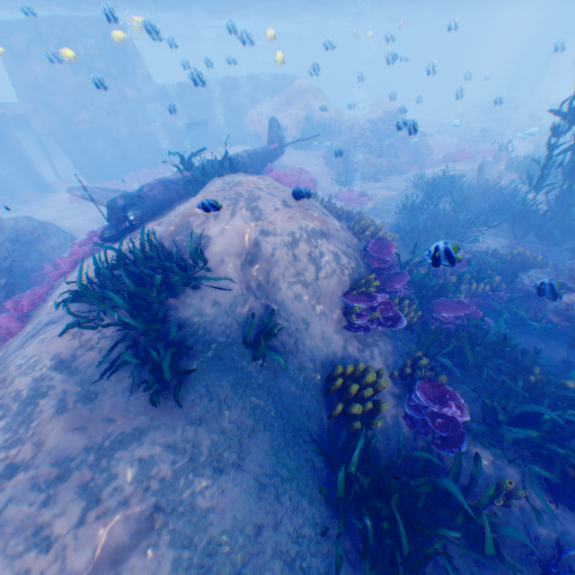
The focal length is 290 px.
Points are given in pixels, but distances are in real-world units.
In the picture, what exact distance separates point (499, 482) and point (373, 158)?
19.0 m

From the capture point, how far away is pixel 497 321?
794 cm

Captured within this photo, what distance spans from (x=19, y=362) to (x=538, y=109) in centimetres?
4840

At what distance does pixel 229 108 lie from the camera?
27.4 metres

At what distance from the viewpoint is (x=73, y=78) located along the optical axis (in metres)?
23.1

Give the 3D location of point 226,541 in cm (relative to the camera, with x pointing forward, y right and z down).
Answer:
(395, -83, 349)

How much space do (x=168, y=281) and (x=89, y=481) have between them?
3.20m

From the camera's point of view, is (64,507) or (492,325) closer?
(64,507)

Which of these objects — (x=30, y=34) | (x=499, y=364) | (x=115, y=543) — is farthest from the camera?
(x=30, y=34)

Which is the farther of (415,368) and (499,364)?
(499,364)

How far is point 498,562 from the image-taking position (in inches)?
161

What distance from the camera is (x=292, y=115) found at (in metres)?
23.4

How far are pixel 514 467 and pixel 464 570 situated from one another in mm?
1971

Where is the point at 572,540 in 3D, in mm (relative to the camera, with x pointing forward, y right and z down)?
(4215, 4182, 3708)

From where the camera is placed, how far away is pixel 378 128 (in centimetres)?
2236

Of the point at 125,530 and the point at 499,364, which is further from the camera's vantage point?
the point at 499,364

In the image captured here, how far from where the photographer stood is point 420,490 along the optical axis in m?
4.24

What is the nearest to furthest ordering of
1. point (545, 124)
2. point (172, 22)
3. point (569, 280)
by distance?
point (569, 280) → point (545, 124) → point (172, 22)

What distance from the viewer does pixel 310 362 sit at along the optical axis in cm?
580

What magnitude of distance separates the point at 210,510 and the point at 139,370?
2487 millimetres

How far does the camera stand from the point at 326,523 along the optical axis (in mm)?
4246

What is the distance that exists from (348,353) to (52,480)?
514cm

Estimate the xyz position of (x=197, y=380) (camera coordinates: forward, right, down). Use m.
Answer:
(5.30, -1.66, 1.71)
